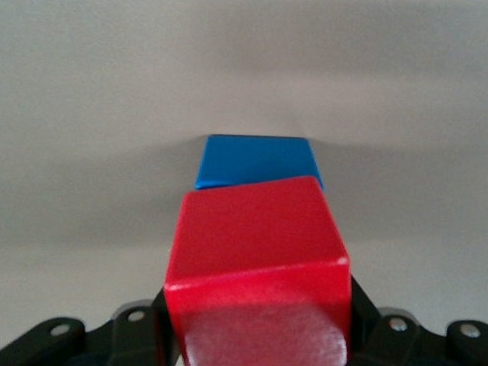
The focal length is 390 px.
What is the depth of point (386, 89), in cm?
18.7
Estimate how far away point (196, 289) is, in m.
0.106
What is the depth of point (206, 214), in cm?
13.4
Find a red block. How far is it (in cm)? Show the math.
Position in the image: (257, 289)
Edge pixels: (166, 277), (350, 277)
Span in pixels = 350 − 166 = 184 px
Physical span ≈ 5.2 cm
Distance = focal length × physical span / span in pixels = 390 × 5.2 / 184 = 11.0 cm
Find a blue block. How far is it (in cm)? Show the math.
Position in the image: (236, 160)
Edge pixels: (202, 162), (314, 159)
Span in pixels = √((314 − 202)² + (162 − 159)²) = 112 px
Physical span ≈ 5.1 cm
Distance = focal length × physical span / span in pixels = 390 × 5.1 / 112 = 17.8 cm
